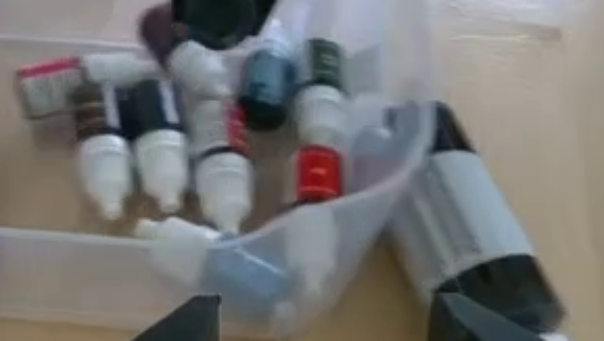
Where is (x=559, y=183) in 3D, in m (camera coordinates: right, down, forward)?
(0.089, 0.005, 0.245)

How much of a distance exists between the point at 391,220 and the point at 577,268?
6.5 cm

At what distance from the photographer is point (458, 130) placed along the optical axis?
0.216 meters

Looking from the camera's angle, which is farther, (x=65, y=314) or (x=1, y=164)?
(x=1, y=164)

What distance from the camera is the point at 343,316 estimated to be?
0.204 m

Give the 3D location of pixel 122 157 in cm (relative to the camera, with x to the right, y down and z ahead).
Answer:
(-5.8, -0.4, 21.2)

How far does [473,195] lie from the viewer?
0.196 metres

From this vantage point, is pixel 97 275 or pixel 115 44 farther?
pixel 115 44

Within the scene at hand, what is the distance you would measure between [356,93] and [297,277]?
111 mm

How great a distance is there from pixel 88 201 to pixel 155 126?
34mm

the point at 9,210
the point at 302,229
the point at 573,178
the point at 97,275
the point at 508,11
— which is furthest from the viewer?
the point at 508,11

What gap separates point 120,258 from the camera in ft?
0.524

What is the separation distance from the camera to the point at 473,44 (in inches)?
11.30

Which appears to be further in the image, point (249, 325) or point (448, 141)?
point (448, 141)

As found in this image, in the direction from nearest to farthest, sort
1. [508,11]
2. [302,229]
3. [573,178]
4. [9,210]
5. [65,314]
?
[302,229], [65,314], [9,210], [573,178], [508,11]

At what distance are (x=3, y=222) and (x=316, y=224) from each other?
11.9 cm

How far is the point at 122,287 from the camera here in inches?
6.89

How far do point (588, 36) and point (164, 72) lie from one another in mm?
178

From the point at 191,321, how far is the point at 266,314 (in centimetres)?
9.4

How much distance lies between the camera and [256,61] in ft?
0.794

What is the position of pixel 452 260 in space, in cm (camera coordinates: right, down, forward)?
(4.0, 2.5, 18.5)

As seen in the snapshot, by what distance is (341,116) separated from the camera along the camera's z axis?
233 millimetres

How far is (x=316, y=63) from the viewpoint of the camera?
0.798 ft
